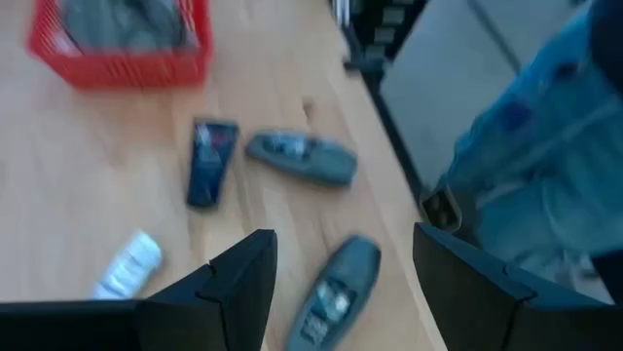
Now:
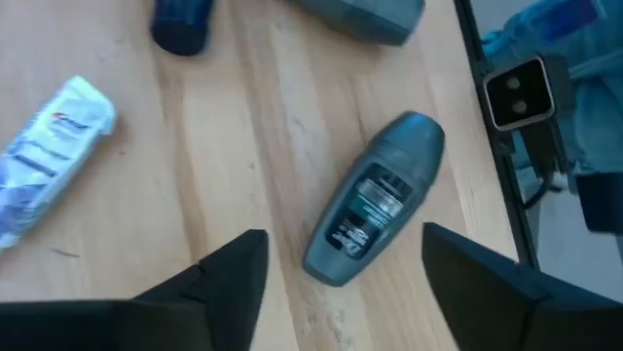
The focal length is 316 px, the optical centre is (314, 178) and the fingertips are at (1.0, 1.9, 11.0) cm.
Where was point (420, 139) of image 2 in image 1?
[359, 256]
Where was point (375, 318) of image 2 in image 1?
out of view
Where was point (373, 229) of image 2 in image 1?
[331, 324]
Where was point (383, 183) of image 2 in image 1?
[336, 291]
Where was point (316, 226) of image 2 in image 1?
[295, 322]
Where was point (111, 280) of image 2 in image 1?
out of view
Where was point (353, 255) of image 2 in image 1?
[319, 345]
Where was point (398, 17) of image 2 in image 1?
[340, 173]
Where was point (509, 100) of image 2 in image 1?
[436, 215]
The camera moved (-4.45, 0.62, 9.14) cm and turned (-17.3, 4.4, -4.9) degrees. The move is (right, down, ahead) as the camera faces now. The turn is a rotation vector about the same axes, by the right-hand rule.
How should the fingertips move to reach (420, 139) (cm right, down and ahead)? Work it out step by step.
Match in image 1: (359, 256)
Lens distortion: small
Without the rotation = (359, 256) rotated by (17.3, -4.4, 4.9) degrees = (331, 161)
Shift in x = 331 - 420 = -89 px
Pixels from centre = 331 - 314 = 17 px
Depth = (focal length * move right - pixels from centre * move ahead) / shift = (316 * (-4.45) - 17 * 9.14) / (-89) = (-1406.2 - 155.38) / (-89) = -1561.58 / (-89) = 17.5 cm
Right of the camera = (x - centre x) * depth / focal length = (420 - 314) * 17.5 / 316 = 5.9 cm
Down from the camera = (y - centre y) * depth / focal length = (139 - 178) * 17.5 / 316 = -2.2 cm
Offset = (right, down, depth) - fingertips = (5.9, -2.2, 17.5) - (1.0, 1.9, 11.0) = (4.9, -4.1, 6.5) cm
Between the fingers? no
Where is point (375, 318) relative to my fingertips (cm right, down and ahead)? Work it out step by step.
Match in image 1: out of view, so can't triangulate
Depth by eye: about 19.8 cm
Right of the camera = (x - centre x) * depth / focal length = (375 - 314) * 19.8 / 316 = 3.8 cm
Down from the camera = (y - centre y) * depth / focal length = (318 - 178) * 19.8 / 316 = 8.8 cm
Offset = (right, down, depth) - fingertips = (3.8, 8.8, 19.8) - (1.0, 1.9, 11.0) = (2.8, 6.9, 8.8) cm
Between the fingers? no
